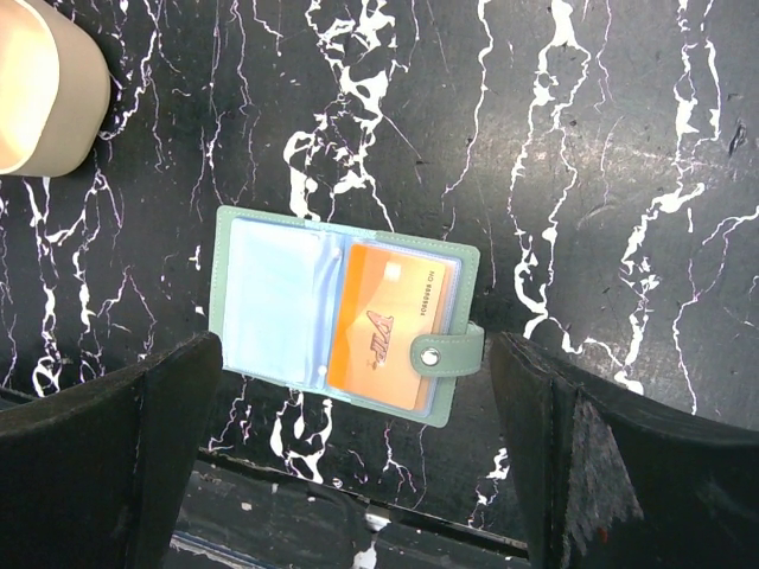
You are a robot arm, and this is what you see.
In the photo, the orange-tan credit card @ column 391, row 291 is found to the right of the gripper.
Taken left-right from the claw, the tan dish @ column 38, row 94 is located 218mm to the left.
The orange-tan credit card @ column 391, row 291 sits 257mm from the camera.
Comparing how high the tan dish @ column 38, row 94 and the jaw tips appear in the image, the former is higher.
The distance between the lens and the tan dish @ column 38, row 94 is 310mm.
